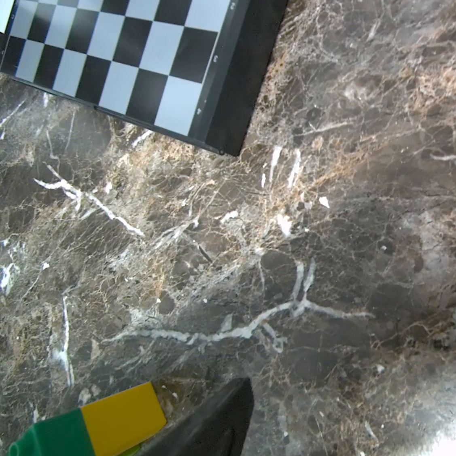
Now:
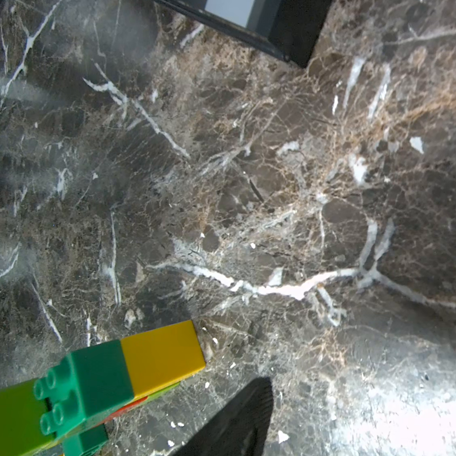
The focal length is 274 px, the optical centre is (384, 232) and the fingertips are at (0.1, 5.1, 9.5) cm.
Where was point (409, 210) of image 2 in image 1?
[325, 249]
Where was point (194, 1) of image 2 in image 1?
[144, 118]
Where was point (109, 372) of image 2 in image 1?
[72, 440]
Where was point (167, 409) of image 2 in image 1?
out of view
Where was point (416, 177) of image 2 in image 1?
[327, 224]
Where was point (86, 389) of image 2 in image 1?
out of view
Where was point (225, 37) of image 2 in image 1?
[171, 138]
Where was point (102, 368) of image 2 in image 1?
[64, 437]
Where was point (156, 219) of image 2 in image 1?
[112, 294]
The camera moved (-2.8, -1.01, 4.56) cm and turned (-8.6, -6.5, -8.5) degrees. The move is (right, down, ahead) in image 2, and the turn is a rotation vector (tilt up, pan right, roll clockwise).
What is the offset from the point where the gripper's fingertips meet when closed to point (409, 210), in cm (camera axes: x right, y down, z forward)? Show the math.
Same point in image 1: (325, 249)
Lens distortion: small
With the camera's turn undone = (325, 249) rotated by (8.6, 6.5, 8.5) degrees = (358, 201)
Shift in x = 358 - 409 = -51 px
Pixels from centre = 358 - 384 = -26 px
Depth = (focal length * move right - pixels from centre * move ahead) / shift = (274 * (-2.8) - (-26) * 4.56) / (-51) = (-767.2 - (-118.56)) / (-51) = -648.64 / (-51) = 12.7 cm
Right of the camera = (x - centre x) * depth / focal length = (409 - 384) * 12.7 / 274 = 1.2 cm
Down from the camera = (y - centre y) * depth / focal length = (210 - 232) * 12.7 / 274 = -1.0 cm
From the fingertips = (right, down, depth) - fingertips = (1.2, -1.0, 12.7) - (0.1, 5.1, 9.5) = (1.1, -6.1, 3.2) cm
If I closed now, would that point be between the fingertips? no
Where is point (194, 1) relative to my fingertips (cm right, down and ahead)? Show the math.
Same point in image 1: (144, 118)
Lens distortion: small, but non-square pixels can throw off triangulation
Estimated depth ~ 14.1 cm
Right of the camera ~ -9.8 cm
Down from the camera ~ -11.1 cm
From the fingertips = (right, down, depth) - fingertips = (-9.8, -11.1, 14.1) - (0.1, 5.1, 9.5) = (-9.9, -16.2, 4.6) cm
If I closed now, would that point be between the fingertips? no
